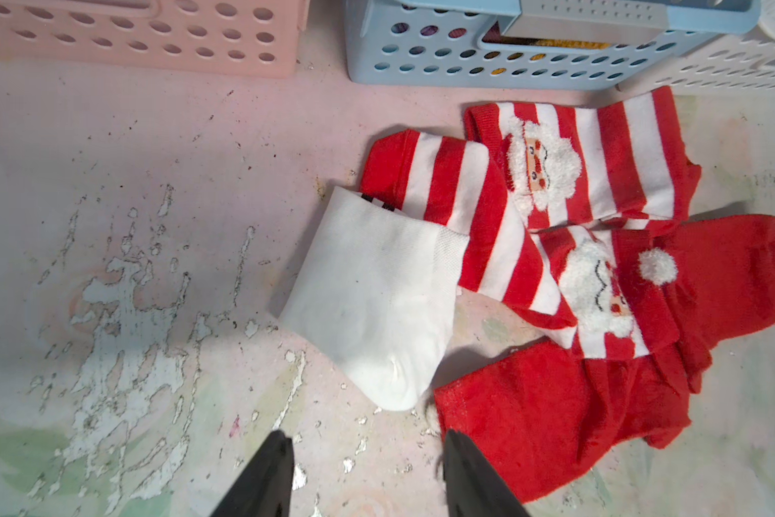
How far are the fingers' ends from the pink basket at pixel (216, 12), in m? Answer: 0.157 meters.
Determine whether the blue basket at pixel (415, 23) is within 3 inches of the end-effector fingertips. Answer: No.
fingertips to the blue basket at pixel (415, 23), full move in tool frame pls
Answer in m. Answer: Right: 0.021 meters, up: 0.100 meters and forward: 0.115 meters.
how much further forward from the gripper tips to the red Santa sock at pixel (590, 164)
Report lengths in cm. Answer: 16.8 centimeters.
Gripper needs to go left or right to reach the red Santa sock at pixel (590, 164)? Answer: Right.
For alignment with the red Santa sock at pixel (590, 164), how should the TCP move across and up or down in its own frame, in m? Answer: Right: 0.152 meters and up: 0.026 meters.
